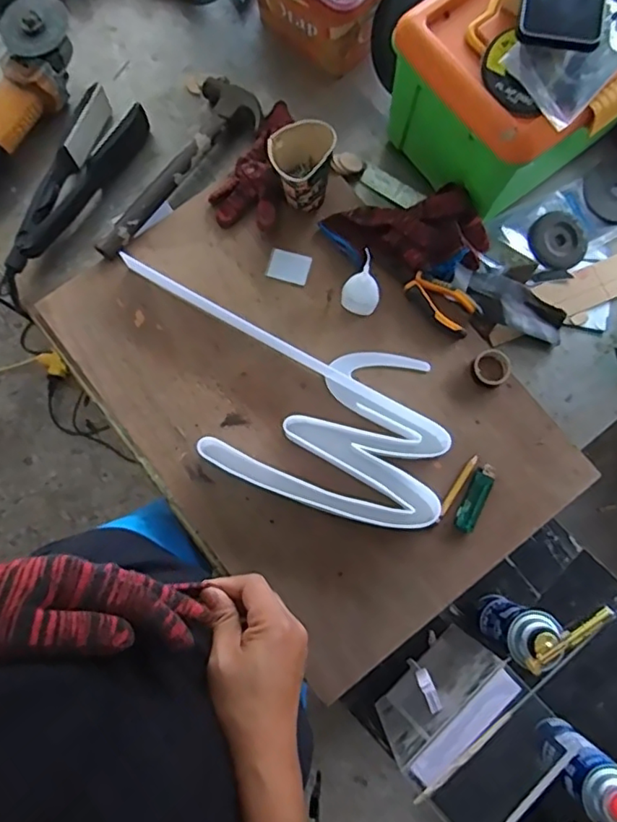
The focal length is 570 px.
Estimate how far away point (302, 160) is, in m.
0.674
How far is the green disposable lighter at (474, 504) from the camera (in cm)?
67.3
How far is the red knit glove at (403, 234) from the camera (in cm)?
71.7
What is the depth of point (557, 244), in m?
0.748
